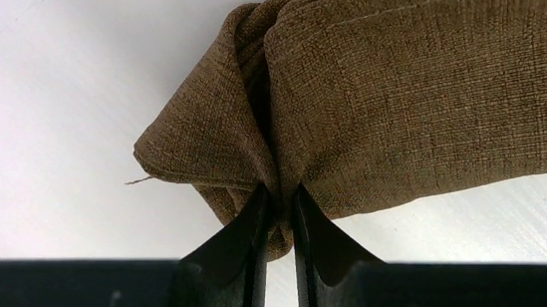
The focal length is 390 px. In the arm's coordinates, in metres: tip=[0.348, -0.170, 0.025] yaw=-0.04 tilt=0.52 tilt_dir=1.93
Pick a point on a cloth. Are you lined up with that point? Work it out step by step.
Cloth: at (434, 64)
Where the gripper would land: (285, 184)
Error right in the picture ≈ 0.047 m
Error up in the picture ≈ 0.055 m
Picture right, in the arm's axes = (cos(yaw), sin(yaw)) = (cos(-0.04), sin(-0.04)) = (0.999, -0.040)
Picture up, in the arm's axes = (-sin(yaw), cos(yaw)) = (0.040, 0.999)
Move = error right × picture right + error up × picture up = 0.047 × (0.999, -0.040) + 0.055 × (0.040, 0.999) = (0.049, 0.053) m
Target = tip + move = (0.348, -0.170) + (0.049, 0.053) = (0.397, -0.117) m
Length of the move = √(0.049² + 0.053²) = 0.072 m
Lined up (within 0.02 m)? 0.072 ≥ 0.02, so no
